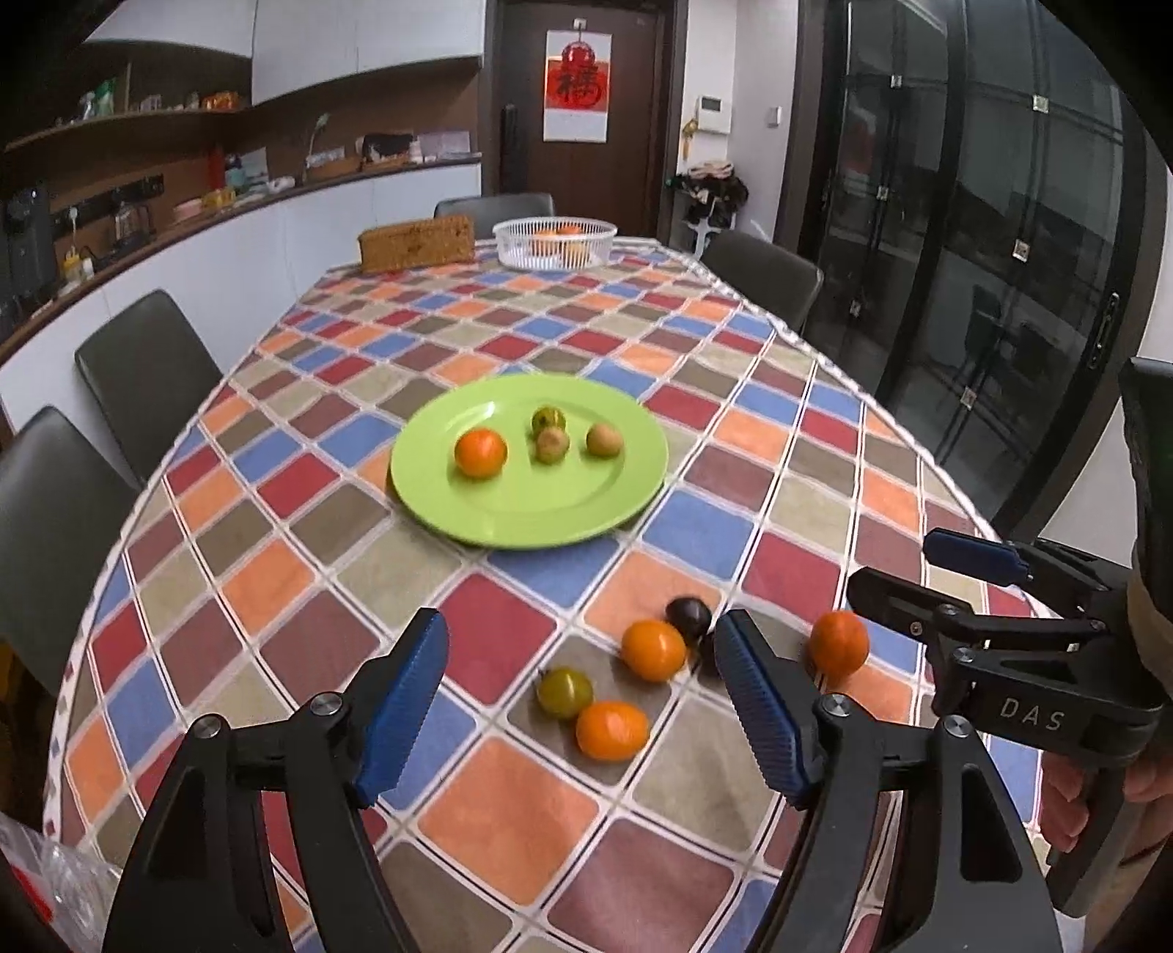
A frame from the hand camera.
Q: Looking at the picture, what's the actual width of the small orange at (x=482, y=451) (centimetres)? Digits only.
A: 3.9
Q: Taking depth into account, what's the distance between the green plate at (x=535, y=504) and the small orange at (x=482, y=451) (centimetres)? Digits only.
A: 5.5
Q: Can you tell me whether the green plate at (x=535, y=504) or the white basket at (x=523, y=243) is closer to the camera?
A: green plate
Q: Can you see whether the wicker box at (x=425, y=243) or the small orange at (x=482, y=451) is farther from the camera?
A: wicker box
